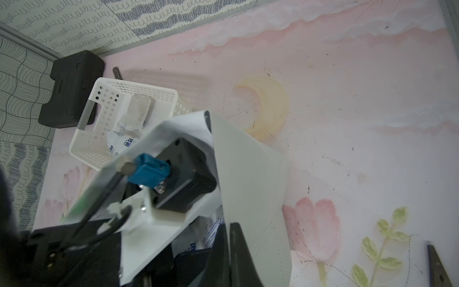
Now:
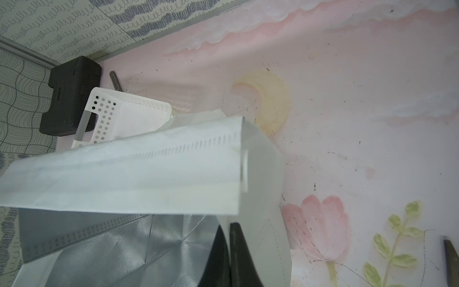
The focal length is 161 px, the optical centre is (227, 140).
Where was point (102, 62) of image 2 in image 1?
[105, 58]
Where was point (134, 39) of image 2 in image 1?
[139, 37]
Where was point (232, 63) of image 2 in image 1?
[235, 66]
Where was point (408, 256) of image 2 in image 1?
[394, 259]
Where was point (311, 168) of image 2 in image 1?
[305, 171]
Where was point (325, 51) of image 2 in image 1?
[324, 60]
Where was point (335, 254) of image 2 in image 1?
[325, 255]
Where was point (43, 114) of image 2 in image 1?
[43, 105]
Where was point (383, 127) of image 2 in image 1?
[375, 136]
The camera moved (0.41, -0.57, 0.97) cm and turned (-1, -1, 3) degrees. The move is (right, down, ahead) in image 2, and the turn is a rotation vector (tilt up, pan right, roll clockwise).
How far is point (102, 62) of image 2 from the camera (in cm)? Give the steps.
Match in image 1: (105, 58)
Lens distortion: small, but non-square pixels can throw off triangulation
Depth ≈ 59.3 cm
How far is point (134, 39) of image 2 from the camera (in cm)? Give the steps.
Match in image 1: (139, 37)
Lens distortion: small, but non-square pixels can throw off triangulation
Depth ≈ 55.3 cm
